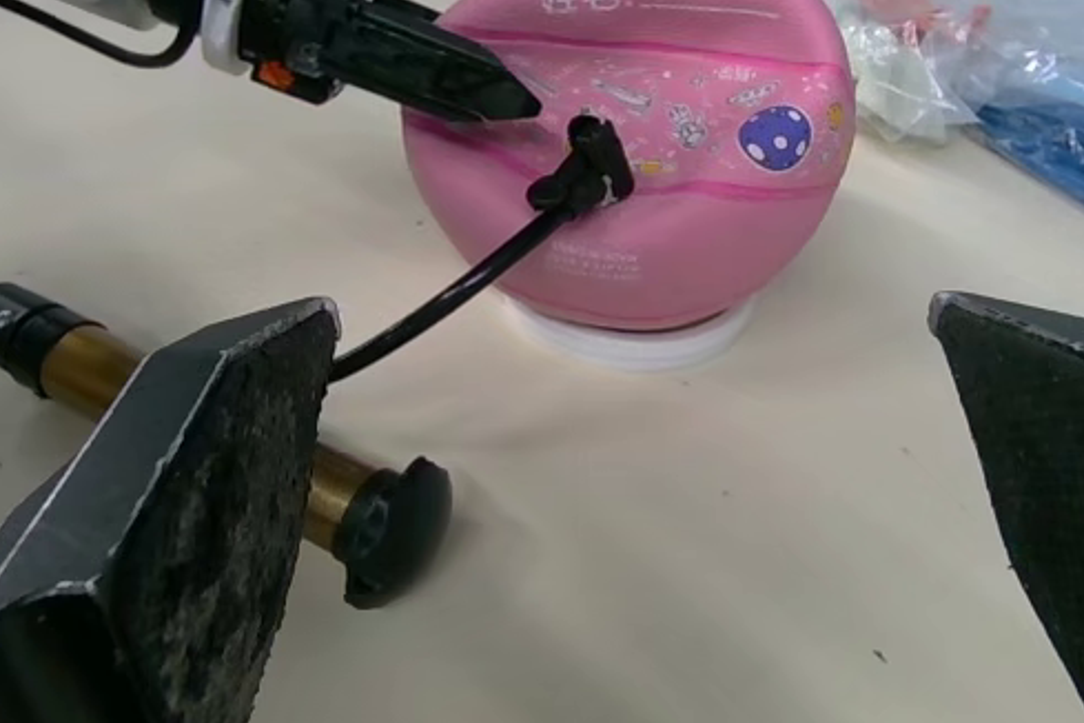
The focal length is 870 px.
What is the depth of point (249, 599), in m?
0.07
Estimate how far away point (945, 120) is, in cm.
52.1
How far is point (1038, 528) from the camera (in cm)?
8.1
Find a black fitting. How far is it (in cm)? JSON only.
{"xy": [12, 324], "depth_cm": 28.8}
